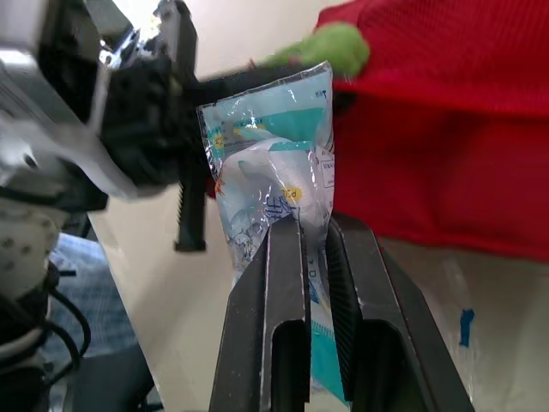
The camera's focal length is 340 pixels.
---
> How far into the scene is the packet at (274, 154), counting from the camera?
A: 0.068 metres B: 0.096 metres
B
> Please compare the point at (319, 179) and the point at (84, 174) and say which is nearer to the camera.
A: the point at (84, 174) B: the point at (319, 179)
B
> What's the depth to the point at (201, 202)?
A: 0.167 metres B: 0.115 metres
A
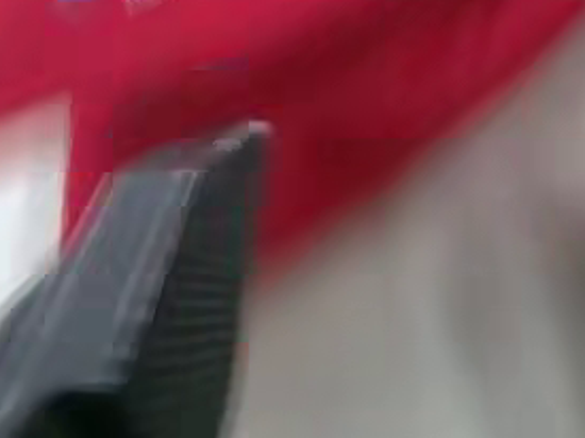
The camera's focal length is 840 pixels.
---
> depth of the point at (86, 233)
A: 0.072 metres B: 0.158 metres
A
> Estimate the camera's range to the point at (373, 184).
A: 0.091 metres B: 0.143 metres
B
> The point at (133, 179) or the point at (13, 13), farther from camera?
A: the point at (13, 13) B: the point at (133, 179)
A
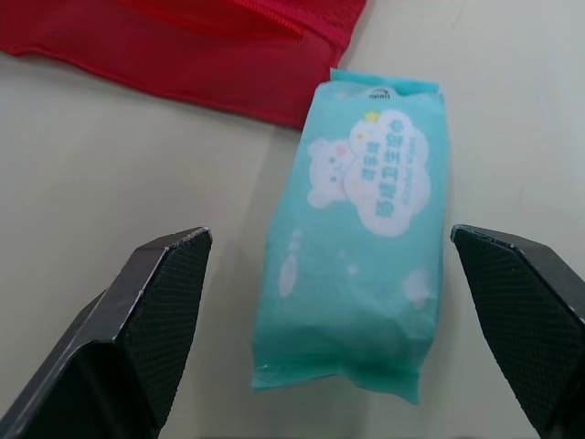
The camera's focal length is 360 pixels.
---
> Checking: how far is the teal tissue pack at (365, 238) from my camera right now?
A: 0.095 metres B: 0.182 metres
A
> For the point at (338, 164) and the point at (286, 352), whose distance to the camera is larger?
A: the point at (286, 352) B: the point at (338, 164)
B
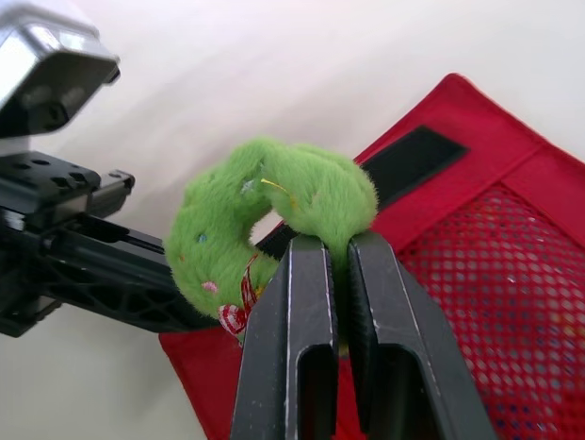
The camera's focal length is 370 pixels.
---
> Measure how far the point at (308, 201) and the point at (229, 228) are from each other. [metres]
0.029 metres
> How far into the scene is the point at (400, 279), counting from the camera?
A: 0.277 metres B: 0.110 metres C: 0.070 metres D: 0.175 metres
C
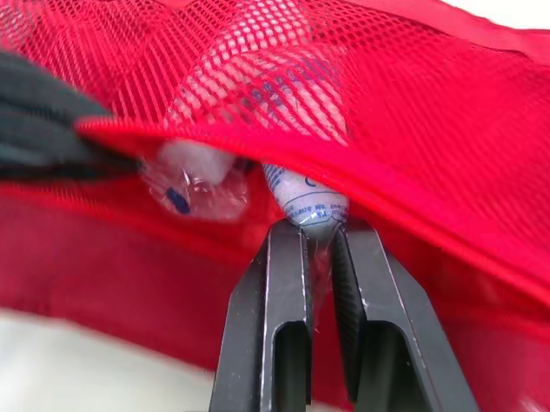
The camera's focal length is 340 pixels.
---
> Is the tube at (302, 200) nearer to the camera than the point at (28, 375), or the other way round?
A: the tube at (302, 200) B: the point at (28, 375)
A
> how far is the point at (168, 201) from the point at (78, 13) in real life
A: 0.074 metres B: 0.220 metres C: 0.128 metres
C
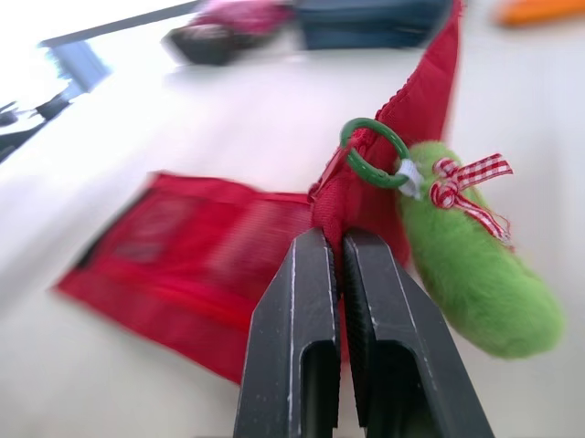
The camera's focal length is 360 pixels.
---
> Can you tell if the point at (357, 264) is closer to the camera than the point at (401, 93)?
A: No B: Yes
B
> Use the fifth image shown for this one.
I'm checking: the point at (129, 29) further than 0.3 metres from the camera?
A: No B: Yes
A
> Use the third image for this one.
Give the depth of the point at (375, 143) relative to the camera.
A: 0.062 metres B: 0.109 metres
B
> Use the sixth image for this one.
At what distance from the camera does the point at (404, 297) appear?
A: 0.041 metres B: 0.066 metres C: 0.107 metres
B
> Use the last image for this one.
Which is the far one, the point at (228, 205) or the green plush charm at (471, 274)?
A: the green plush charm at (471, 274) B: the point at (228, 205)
B
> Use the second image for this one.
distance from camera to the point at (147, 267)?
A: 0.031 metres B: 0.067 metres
B
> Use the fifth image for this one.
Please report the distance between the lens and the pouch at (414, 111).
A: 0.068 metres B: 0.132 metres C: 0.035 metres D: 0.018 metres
B
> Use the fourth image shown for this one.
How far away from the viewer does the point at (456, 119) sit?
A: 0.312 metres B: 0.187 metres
B
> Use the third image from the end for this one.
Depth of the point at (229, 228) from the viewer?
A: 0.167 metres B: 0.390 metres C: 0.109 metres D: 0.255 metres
C
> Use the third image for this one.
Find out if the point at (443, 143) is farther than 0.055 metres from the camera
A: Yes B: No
A
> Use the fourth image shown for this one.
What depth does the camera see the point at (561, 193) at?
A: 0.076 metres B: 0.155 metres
B
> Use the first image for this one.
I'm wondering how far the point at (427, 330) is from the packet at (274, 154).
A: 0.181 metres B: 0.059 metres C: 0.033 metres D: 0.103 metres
B
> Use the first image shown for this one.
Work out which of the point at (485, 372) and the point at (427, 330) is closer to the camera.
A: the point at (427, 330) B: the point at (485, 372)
A
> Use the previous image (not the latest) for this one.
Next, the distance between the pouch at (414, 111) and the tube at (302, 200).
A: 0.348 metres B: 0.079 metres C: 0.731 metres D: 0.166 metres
B
